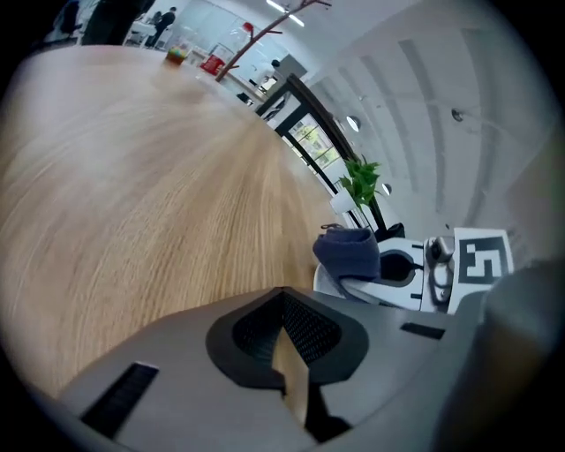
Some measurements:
Point x=285, y=190 appears at a camera distance of 251 millimeters.
Between point x=321, y=282 and point x=363, y=290, the one that comes first in depth is point x=363, y=290.
From the lens, point x=267, y=247 is about 137 millimeters away.
Point x=312, y=188 is at a depth of 448 millimeters.
As far as I can tell, point x=236, y=284 is 91 millimeters from the camera.
The depth of point x=355, y=313 is 55 millimeters.
Measured in 3D, the distance from point x=355, y=313 to point x=285, y=190 is 228 millimeters.
